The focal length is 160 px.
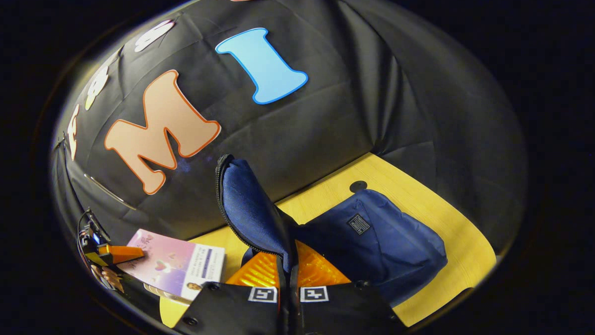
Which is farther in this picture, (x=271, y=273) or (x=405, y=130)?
(x=405, y=130)

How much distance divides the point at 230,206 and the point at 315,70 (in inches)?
17.50

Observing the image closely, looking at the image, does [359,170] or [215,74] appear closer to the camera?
[215,74]

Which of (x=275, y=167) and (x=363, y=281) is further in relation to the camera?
(x=275, y=167)

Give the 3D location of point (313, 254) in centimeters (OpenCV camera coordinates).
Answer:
(1.3, 7.7, 10.7)

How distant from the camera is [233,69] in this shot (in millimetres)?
319

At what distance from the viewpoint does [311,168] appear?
50.9 centimetres

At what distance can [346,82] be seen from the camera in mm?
403

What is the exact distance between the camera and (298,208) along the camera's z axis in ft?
1.601

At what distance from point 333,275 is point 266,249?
0.050 m

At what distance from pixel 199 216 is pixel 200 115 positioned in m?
0.411

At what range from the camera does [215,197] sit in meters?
0.469

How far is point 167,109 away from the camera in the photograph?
0.298 meters

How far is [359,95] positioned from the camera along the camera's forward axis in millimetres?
432

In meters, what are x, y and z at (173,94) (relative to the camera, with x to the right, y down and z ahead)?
(-0.332, -0.234, 0.289)

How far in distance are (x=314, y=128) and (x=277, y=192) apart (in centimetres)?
26.0

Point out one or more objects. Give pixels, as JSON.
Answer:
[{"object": "schoolbag", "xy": [384, 241]}]

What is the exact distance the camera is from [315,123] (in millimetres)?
439
